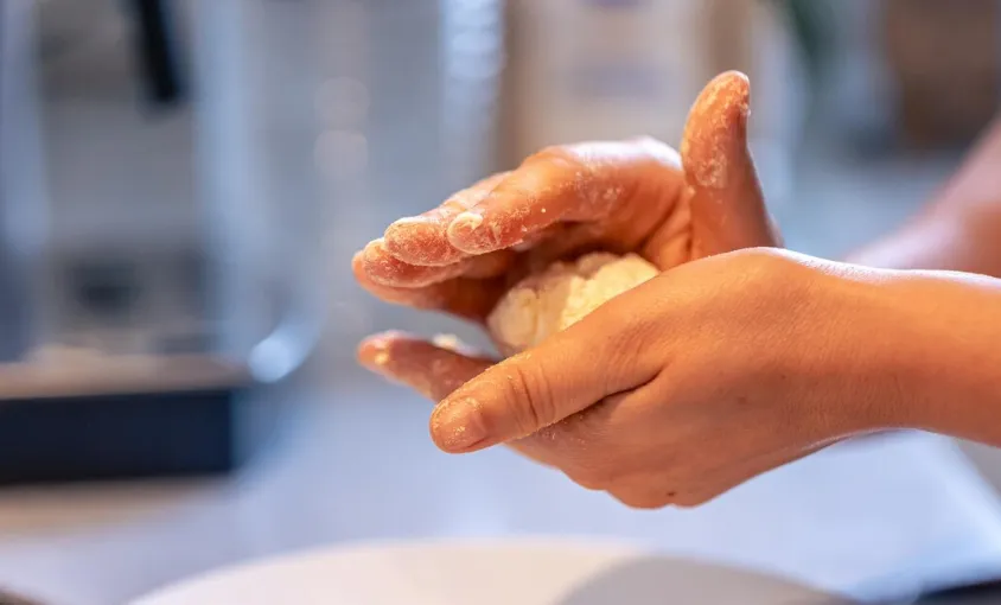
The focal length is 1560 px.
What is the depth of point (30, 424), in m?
0.610
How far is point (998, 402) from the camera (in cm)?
41.3
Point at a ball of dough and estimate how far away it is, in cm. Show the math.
Pixel: (562, 297)
Opposite edges: (490, 332), (642, 259)
Apparent size = √((642 - 490)² + (332 - 259)²) = 169 px
Real size ≈ 5.2 cm
Depth = focal length · real size / apparent size = 1560 · 5.2 / 169 = 48.0 cm
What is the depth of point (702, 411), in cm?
42.7
